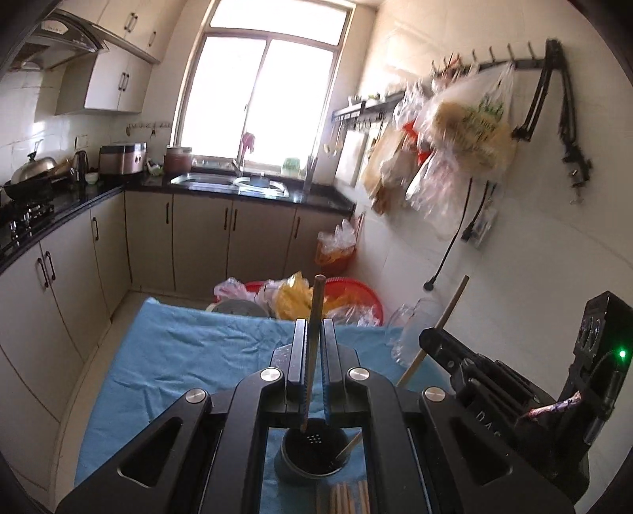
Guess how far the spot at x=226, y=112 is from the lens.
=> 153.6 cm
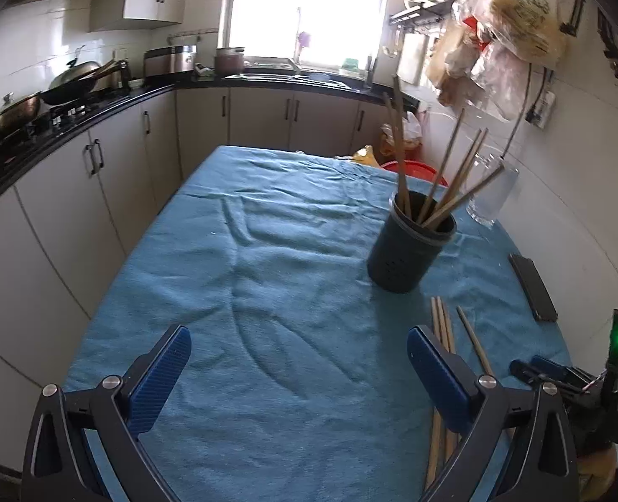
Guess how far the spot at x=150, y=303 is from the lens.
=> 22.7 cm
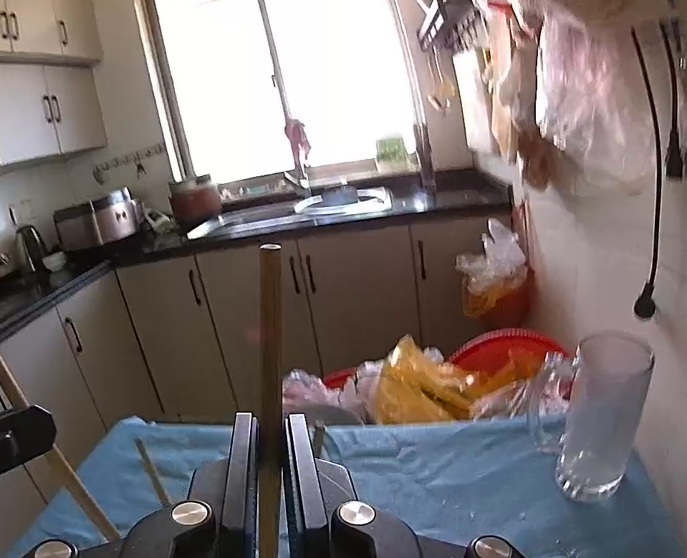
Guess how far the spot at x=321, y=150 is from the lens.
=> 193.2 cm
